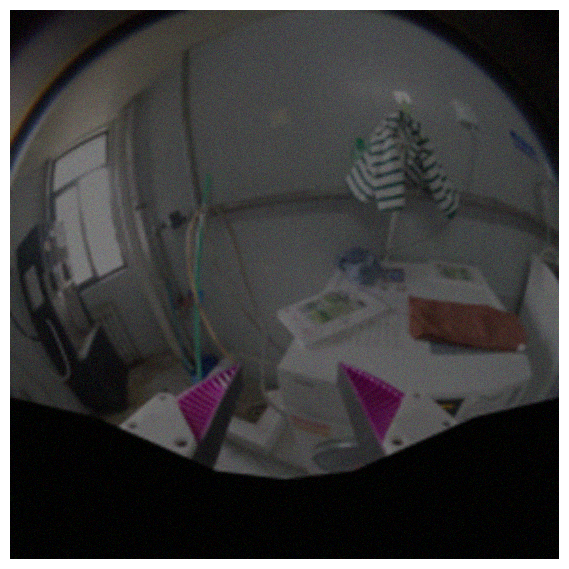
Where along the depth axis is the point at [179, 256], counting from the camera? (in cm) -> about 142.3 centimetres
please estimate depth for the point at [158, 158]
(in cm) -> about 115.3 centimetres
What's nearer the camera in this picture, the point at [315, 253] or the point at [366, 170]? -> the point at [366, 170]
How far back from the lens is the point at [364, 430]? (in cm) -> about 8.3 centimetres
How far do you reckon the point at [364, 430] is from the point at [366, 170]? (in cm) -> about 69.4 centimetres
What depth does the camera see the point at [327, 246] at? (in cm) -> about 88.9 centimetres
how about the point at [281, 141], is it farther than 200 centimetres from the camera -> no
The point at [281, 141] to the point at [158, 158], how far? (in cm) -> about 103.5 centimetres
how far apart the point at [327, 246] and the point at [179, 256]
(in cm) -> about 108.2 centimetres
